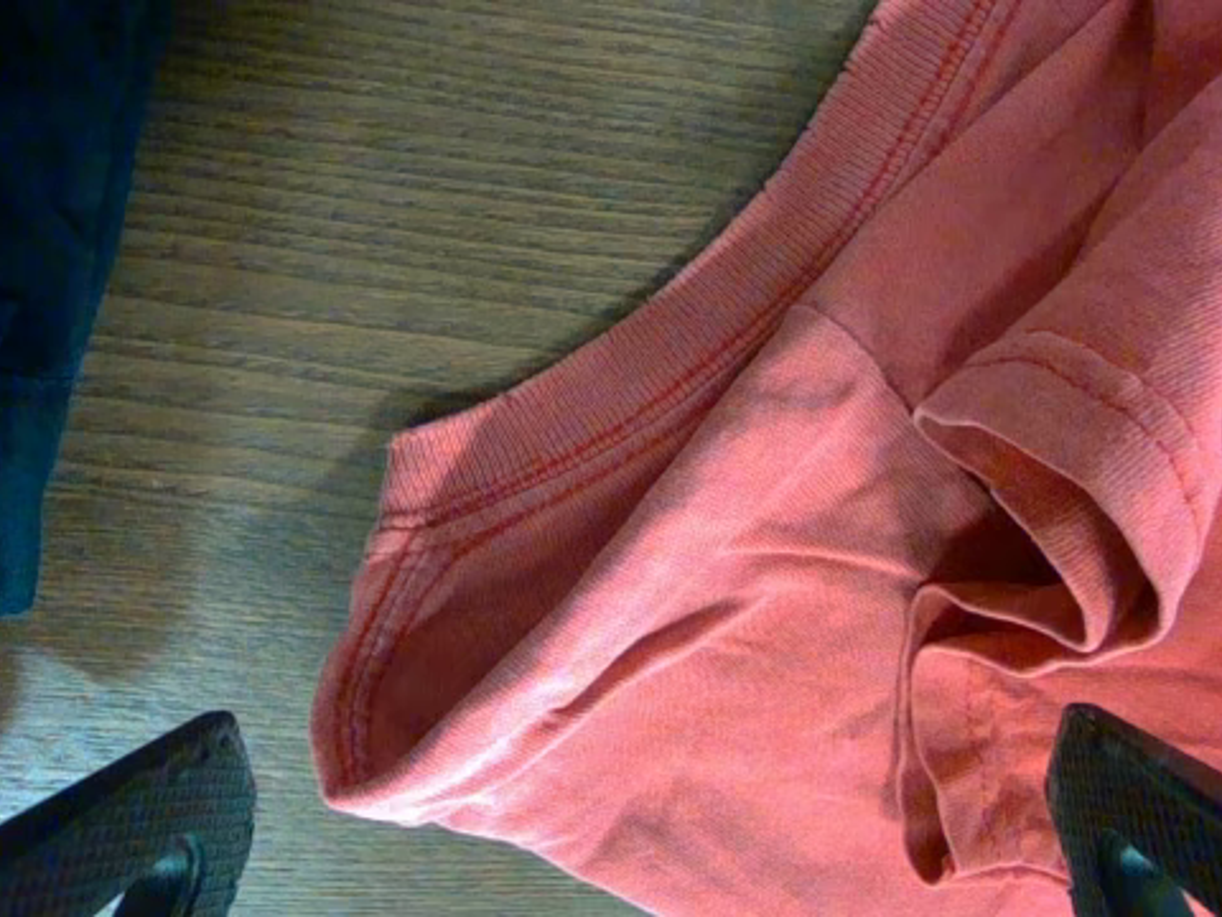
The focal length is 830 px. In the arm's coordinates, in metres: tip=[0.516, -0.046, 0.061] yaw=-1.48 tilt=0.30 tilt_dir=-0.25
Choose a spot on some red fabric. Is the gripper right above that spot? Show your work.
Red fabric: pixel (1001, 457)
Going straight down, the gripper lands at: (622, 607)
Error right in the image ≈ 0.061 m
Error up in the image ≈ 0.027 m
Image right, in the arm's axes = (cos(yaw), sin(yaw)) = (cos(-1.48), sin(-1.48)) = (0.091, -0.996)
Image up, in the arm's axes = (-sin(yaw), cos(yaw)) = (0.996, 0.091)
Move = error right × image right + error up × image up = 0.061 × (0.091, -0.996) + 0.027 × (0.996, 0.091) = (0.032, -0.058) m
Goal = tip + move = (0.516, -0.046) + (0.032, -0.058) = (0.548, -0.104) m
Length of the move = √(0.032² + (-0.058)²) = 0.066 m
Lined up (within 0.02 m)? 0.066 ≥ 0.02, so no
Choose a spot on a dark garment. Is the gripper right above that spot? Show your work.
Dark garment: pixel (34, 67)
Going straight down, the gripper lands at: (622, 607)
Error right in the image ≈ -0.081 m
Error up in the image ≈ 0.082 m
Image right, in the arm's axes = (cos(yaw), sin(yaw)) = (cos(-1.48), sin(-1.48)) = (0.091, -0.996)
Image up, in the arm's axes = (-sin(yaw), cos(yaw)) = (0.996, 0.091)
Move = error right × image right + error up × image up = -0.081 × (0.091, -0.996) + 0.082 × (0.996, 0.091) = (0.074, 0.088) m
Goal = tip + move = (0.516, -0.046) + (0.074, 0.088) = (0.590, 0.042) m
Length of the move = √(0.074² + 0.088²) = 0.115 m
Lined up (within 0.02 m)? 0.115 ≥ 0.02, so no
